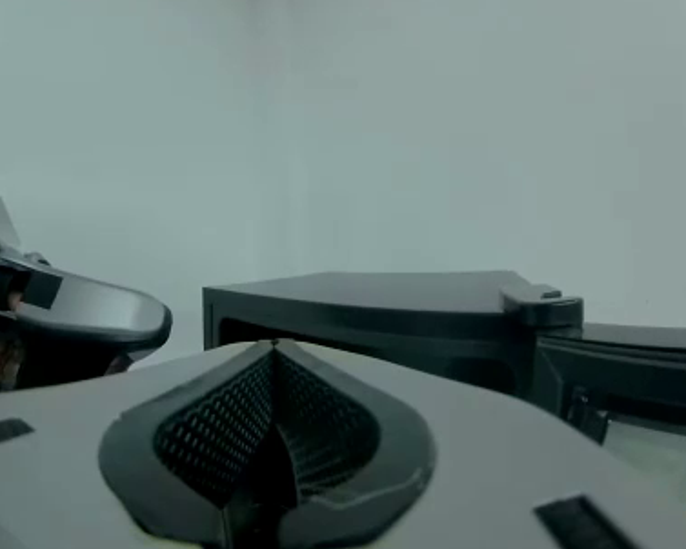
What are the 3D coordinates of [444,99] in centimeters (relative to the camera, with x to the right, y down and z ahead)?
(28.6, -43.4, 62.5)

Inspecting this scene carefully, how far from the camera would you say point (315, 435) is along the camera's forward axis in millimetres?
93

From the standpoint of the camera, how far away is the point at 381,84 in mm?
652

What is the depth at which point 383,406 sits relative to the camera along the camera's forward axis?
0.244ft

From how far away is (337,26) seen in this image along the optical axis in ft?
2.067

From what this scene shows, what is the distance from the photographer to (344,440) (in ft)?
0.266

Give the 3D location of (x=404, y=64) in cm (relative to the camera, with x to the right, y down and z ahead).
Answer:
(19.7, -55.2, 62.3)

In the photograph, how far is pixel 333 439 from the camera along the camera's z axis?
0.086 metres

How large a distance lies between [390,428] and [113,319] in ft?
0.441

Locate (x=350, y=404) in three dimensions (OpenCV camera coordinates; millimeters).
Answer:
(3, 37, 79)

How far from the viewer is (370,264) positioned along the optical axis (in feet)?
2.559

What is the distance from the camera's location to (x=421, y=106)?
25.37 inches

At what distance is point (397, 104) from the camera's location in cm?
65.8
